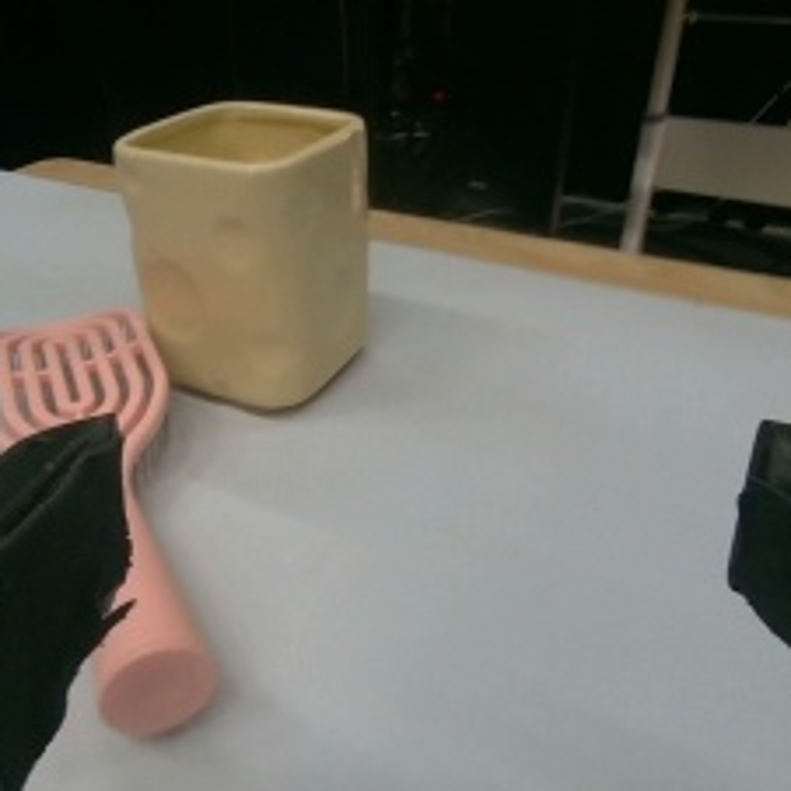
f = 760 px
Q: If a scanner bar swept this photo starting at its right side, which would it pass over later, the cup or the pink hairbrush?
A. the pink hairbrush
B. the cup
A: A.
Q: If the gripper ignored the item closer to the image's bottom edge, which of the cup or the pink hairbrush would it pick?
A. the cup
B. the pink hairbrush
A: A.
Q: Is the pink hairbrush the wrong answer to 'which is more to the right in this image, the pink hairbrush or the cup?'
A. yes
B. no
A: A.
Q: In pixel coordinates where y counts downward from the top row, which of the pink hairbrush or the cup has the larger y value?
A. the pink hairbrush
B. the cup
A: A.
